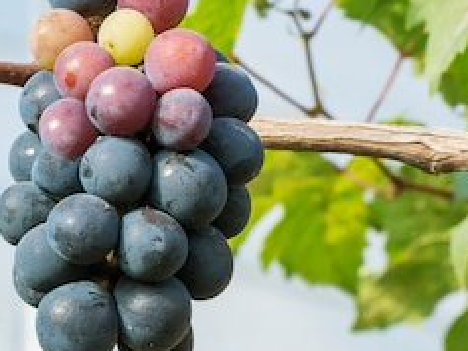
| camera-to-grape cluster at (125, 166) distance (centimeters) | 52.6 |
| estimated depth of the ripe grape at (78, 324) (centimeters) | 52.1 |
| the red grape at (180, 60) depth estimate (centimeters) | 53.5 |
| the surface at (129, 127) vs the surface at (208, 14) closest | surface at (129, 127) |
